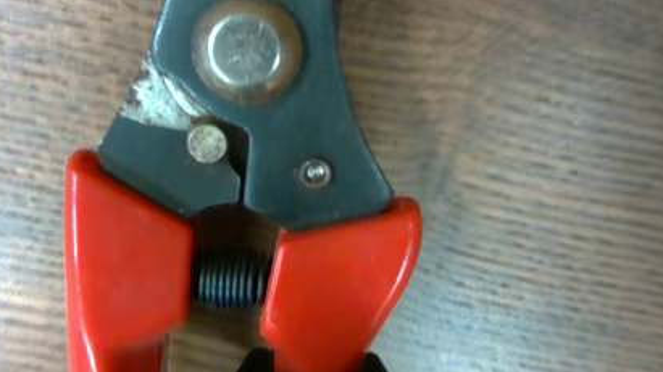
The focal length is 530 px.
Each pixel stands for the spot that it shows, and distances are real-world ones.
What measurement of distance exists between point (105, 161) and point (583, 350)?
0.10 metres

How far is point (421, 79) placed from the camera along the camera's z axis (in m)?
0.09

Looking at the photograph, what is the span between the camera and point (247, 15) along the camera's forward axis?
0.07 metres

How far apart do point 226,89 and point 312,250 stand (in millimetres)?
26

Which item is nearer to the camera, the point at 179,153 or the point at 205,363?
the point at 179,153

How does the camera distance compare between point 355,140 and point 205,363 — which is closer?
point 355,140

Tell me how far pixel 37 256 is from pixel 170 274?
0.120 feet

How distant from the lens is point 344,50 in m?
0.09

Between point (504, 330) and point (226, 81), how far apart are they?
0.08 metres

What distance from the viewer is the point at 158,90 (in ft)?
0.23

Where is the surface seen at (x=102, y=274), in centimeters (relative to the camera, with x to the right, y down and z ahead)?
(-3.3, 1.3, 7.4)

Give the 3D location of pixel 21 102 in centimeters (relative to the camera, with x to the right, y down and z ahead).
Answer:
(-5.2, -1.4, 8.5)

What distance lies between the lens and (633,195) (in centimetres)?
9.9

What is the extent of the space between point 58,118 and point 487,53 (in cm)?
7.3

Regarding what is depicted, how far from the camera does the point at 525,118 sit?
0.303 ft

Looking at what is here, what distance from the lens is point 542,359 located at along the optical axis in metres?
0.11

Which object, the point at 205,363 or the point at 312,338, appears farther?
the point at 205,363

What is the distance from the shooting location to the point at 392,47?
86 mm

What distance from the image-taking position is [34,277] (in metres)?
0.10

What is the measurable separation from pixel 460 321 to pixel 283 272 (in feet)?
0.15

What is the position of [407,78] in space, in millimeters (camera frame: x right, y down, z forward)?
(13, -18, 88)
